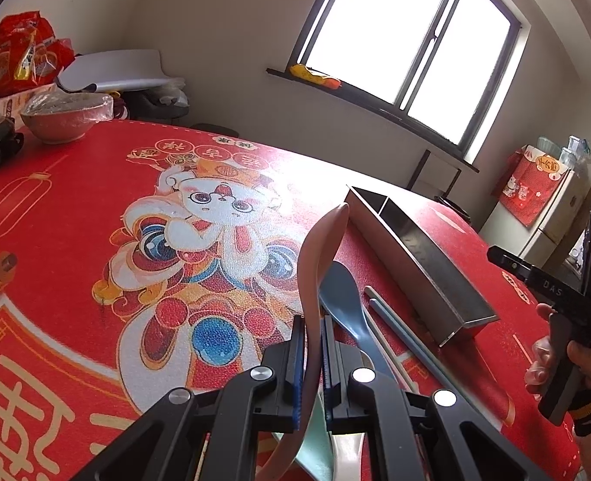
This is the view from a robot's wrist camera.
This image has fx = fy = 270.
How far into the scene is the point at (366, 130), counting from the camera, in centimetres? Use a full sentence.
The depth of the point at (366, 130) is 132.3 centimetres.

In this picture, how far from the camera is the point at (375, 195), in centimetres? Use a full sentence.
The camera is separated from the point at (375, 195) by 43.5 centimetres.

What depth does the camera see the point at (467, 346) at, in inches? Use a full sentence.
The range from the camera to the point at (467, 346) is 9.4 inches.

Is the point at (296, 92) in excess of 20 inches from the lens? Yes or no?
Yes.

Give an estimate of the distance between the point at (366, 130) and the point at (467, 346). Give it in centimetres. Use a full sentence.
Taking depth into account, the point at (366, 130) and the point at (467, 346) are 131.2 centimetres apart.

